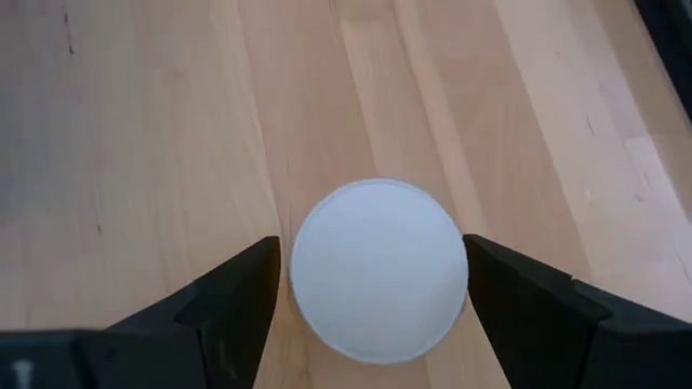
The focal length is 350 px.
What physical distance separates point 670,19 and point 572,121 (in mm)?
99

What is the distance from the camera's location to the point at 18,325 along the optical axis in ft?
0.433

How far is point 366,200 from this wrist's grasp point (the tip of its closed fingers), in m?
0.021

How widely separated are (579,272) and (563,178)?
5.1 cm

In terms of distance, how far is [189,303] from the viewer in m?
0.064

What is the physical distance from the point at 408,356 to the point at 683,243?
20.1 centimetres

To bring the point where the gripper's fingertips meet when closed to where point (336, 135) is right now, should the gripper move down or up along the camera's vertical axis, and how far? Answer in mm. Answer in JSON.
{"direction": "up", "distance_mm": 48}

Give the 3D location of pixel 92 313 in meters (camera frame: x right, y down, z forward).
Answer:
(-0.102, 0.048, 0.139)

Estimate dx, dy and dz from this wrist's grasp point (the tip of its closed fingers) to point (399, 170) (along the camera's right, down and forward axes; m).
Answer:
(0.017, -0.031, 0.067)

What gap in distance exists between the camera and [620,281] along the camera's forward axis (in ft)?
0.589

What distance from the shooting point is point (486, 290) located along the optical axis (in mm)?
94

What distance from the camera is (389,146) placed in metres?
0.179

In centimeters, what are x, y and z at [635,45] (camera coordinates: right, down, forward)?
(18.8, -9.6, 22.2)

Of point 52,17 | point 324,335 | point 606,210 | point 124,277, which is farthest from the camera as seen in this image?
point 606,210

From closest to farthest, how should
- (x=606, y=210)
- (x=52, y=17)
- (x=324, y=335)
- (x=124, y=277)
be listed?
(x=324, y=335) → (x=124, y=277) → (x=52, y=17) → (x=606, y=210)

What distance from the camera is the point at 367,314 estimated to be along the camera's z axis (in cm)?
8.9

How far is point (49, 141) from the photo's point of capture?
15.2 centimetres

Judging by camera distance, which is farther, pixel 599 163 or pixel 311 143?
pixel 599 163

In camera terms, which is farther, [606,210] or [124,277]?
[606,210]

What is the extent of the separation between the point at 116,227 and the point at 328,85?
0.120 metres

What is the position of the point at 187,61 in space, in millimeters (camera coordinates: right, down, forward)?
(-79, -67, 173)

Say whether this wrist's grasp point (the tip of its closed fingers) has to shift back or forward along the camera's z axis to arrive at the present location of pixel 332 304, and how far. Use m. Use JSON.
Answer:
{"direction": "back", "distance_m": 0.020}

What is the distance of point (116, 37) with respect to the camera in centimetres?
17.0

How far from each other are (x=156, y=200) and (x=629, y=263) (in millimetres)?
240

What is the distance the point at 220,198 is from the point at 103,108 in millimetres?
69

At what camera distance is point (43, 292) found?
13.8 cm

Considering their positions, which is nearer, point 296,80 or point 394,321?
point 394,321
